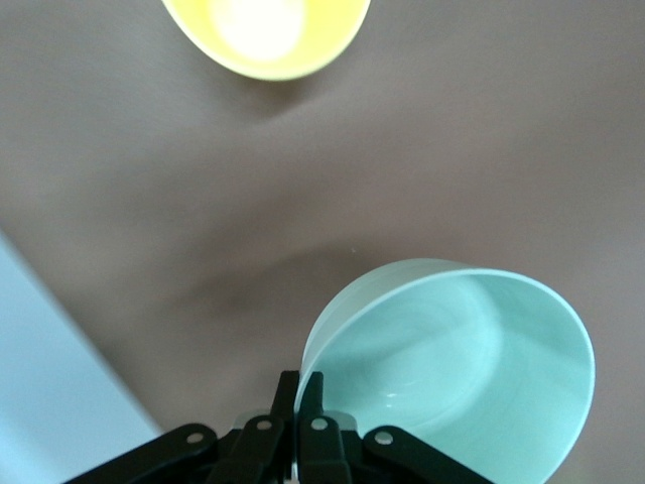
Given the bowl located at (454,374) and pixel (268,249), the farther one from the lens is pixel (268,249).
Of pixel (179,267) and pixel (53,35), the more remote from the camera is pixel (179,267).
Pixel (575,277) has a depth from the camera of 32.1 cm.
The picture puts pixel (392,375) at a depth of 19.7 cm.
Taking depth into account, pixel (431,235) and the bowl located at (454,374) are 10.8 cm apart.
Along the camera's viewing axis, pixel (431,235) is 27.8 cm out.
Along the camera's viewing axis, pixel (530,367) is 17.9 cm out.
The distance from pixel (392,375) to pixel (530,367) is 6.4 cm.
